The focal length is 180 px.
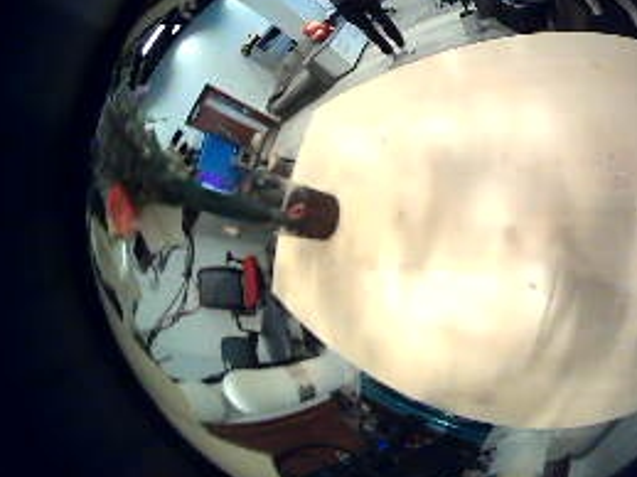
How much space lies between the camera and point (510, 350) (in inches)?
5.44

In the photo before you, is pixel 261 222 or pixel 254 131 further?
pixel 254 131

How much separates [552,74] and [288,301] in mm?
881

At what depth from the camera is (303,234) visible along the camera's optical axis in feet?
1.453

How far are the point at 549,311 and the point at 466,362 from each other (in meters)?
0.141

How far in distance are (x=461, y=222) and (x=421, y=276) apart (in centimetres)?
10.6

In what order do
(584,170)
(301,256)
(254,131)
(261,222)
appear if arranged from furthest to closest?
1. (254,131)
2. (301,256)
3. (261,222)
4. (584,170)

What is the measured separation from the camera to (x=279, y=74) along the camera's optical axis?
3167 mm

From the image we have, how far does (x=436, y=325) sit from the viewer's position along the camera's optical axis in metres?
0.234

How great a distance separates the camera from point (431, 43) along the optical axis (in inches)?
36.89

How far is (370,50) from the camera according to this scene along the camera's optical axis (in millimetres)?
1789

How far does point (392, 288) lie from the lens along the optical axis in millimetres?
308

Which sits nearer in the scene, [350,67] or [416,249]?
[416,249]

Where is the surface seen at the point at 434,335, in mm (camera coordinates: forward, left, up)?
(236, -154, -160)

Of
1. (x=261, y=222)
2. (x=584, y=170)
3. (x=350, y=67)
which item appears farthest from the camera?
(x=350, y=67)

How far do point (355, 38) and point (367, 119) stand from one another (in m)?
2.899

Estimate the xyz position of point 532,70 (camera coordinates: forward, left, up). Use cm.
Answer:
(6.8, -30.9, 27.8)

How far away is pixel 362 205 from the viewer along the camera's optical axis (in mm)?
387

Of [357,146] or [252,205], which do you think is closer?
[252,205]

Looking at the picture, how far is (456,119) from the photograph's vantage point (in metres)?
0.208

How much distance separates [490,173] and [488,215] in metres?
0.064

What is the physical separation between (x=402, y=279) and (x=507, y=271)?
169 mm

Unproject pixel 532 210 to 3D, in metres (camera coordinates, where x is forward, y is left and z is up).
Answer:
(0.117, -0.249, 0.020)
